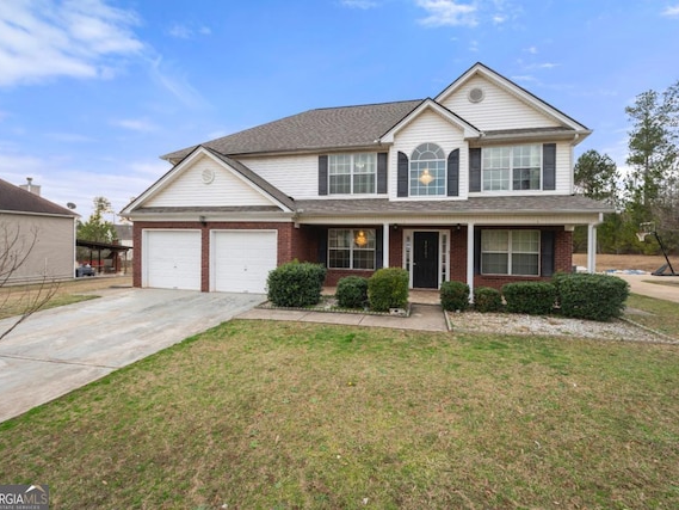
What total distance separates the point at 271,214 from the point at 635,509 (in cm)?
1073

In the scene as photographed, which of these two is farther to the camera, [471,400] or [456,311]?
[456,311]

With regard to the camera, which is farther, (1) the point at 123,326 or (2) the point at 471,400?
(1) the point at 123,326

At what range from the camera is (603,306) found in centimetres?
779

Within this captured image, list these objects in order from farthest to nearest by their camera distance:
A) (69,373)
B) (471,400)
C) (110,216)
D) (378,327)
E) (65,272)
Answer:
(110,216)
(65,272)
(378,327)
(69,373)
(471,400)

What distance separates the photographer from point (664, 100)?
28.6 m

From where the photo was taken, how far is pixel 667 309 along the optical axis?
9.52m

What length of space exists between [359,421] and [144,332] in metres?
5.77

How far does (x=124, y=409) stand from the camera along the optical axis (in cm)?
390

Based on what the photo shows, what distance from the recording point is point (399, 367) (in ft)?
16.7

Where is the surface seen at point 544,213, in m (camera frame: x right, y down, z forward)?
(6.41, -1.31, 9.40)

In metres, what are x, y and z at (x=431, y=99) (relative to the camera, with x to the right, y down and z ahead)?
(3.33, -5.59, 11.06)

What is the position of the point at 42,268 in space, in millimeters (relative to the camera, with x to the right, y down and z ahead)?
(-16071, 695, 17793)

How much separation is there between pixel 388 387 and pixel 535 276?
9.62 m

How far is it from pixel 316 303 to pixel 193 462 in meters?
6.95

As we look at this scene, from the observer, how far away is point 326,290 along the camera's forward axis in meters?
12.4

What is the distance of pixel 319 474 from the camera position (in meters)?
2.74

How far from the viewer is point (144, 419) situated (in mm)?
3663

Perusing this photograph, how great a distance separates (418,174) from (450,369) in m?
8.20

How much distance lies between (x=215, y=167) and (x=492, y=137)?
33.8 ft

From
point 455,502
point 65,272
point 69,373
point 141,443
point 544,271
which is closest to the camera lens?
point 455,502

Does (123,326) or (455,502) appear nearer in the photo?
(455,502)

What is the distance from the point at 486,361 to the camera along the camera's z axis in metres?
5.25
